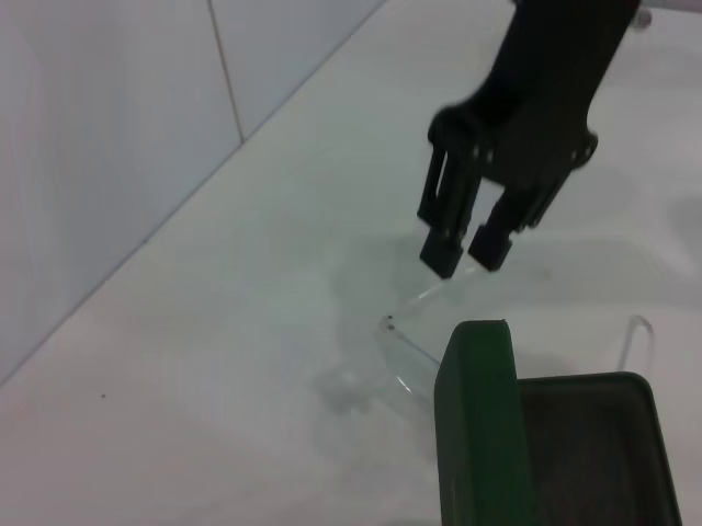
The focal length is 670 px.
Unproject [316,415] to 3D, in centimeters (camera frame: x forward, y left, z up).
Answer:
(41.1, 1.7, -9.2)

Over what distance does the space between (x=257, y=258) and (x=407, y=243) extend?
116 millimetres

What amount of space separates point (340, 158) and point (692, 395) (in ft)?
1.094

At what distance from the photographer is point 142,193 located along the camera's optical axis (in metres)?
0.515

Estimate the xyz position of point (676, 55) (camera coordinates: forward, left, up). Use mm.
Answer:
(664, -328, 208)

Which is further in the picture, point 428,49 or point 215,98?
point 428,49

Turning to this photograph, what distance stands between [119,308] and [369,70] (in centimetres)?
36.5

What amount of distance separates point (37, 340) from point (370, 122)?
0.343m

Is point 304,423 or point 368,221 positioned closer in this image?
point 304,423

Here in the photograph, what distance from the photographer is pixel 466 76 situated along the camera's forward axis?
0.672 meters

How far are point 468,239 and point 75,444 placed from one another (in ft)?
1.000

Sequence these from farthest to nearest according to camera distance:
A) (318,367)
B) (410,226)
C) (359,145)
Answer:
(359,145) > (410,226) > (318,367)

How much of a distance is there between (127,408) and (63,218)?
0.135m

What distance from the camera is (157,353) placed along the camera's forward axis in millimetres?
456

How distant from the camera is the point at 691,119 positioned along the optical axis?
0.588m

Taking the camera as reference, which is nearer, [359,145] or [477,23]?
[359,145]

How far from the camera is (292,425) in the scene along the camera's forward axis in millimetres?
407

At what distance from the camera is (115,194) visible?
49.0 centimetres

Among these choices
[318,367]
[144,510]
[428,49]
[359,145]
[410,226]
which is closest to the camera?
[144,510]

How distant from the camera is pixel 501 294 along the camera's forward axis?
18.36 inches

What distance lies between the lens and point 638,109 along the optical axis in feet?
1.991

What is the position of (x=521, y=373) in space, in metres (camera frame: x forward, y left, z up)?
(0.421, -0.112, -0.067)

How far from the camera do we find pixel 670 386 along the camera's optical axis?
40.4 cm
